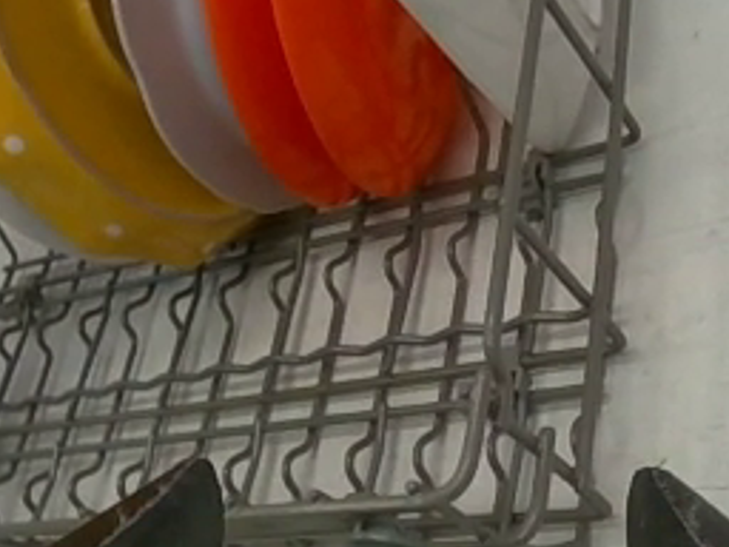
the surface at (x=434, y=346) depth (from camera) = 41.3 cm.
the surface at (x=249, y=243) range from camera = 50.2 cm.
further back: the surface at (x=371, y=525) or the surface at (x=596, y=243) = The surface at (x=596, y=243).
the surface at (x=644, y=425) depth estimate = 34.4 cm.
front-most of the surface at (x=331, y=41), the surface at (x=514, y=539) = The surface at (x=514, y=539).
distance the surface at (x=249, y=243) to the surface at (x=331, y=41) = 15.4 cm.
